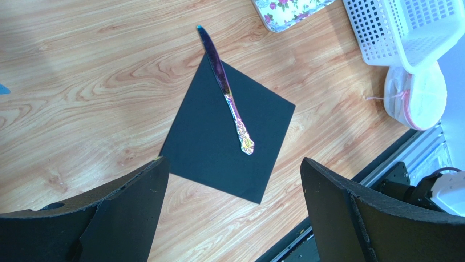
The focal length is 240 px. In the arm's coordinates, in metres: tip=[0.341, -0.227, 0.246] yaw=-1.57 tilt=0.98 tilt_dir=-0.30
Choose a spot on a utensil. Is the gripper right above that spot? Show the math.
Utensil: pixel (247, 145)
Going straight down, the gripper lands at: (173, 151)
Offset right in the picture ≈ 0.129 m
Offset up in the picture ≈ 0.011 m
Picture right, in the arm's axes = (cos(yaw), sin(yaw)) = (cos(-1.57), sin(-1.57)) = (0.001, -1.000)
Picture up, in the arm's axes = (-sin(yaw), cos(yaw)) = (1.000, 0.001)
Move = offset right × picture right + offset up × picture up = 0.129 × (0.001, -1.000) + 0.011 × (1.000, 0.001) = (0.011, -0.129) m
New position = tip + move = (0.341, -0.227) + (0.011, -0.129) = (0.352, -0.356) m
Distance to move = √(0.011² + (-0.129)²) = 0.129 m
Lined up (within 0.02 m)? 0.129 ≥ 0.02, so no
